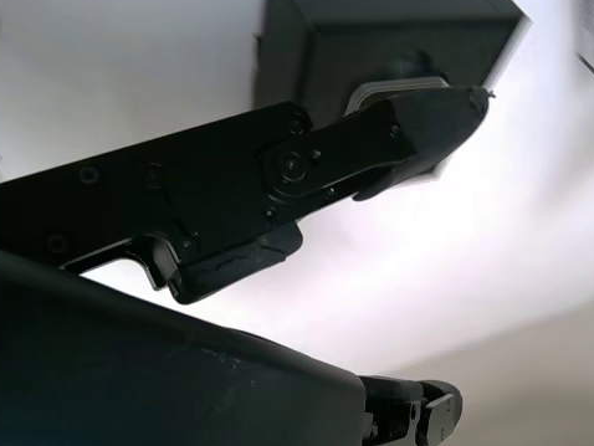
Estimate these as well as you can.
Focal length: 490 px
How far is the point at <547, 378> from me, looking through this camera in centimetres? Roughly is fine. Reply in plain English. About 103 cm from the camera.
how far away is the point at <554, 395> from the camera in this shot
(in centimetres) Roughly is fine. Reply in plain English. It's about 101 cm away.
distance camera the point at <510, 432>
(in centimetres) Roughly is fine. Reply in plain English. 98 cm.
Distance from camera to the point at <531, 403> minus distance to the point at <155, 40>: what is it in centimetres? Roughly is fine. Reply in plain English. Roughly 83 cm farther from the camera.
How far away does the point at <137, 22> sit from the point where this was shot in centimetres? Roughly is fine. Reply in plain English. Looks like 17 cm.
